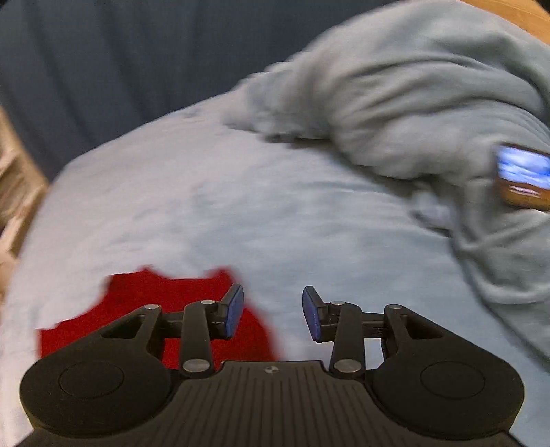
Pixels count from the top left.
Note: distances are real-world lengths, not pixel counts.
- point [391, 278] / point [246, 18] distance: 1076 millimeters.
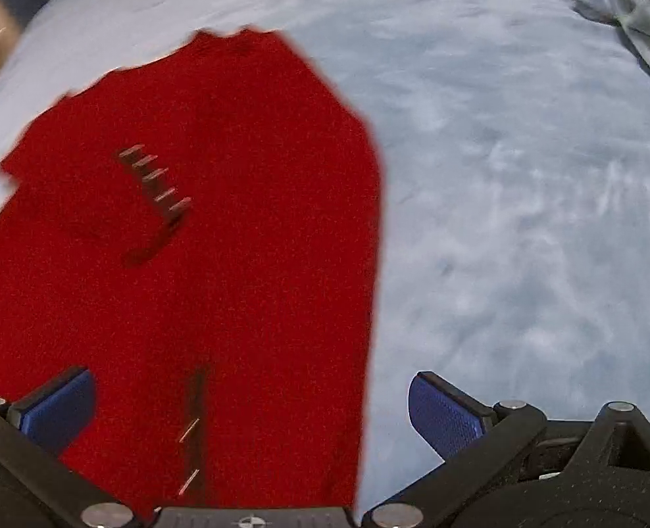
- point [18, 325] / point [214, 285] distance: 209 millimeters.
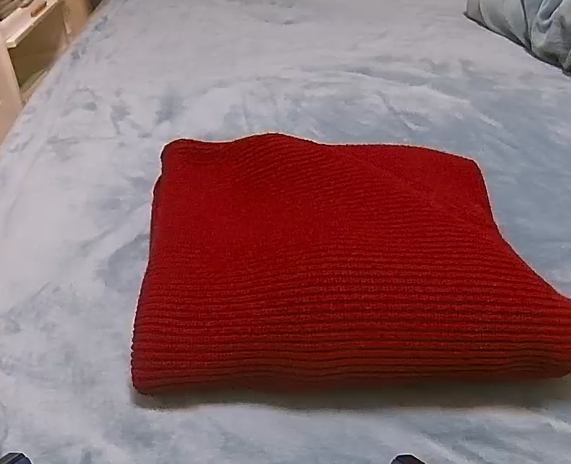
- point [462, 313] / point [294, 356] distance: 109 millimeters.
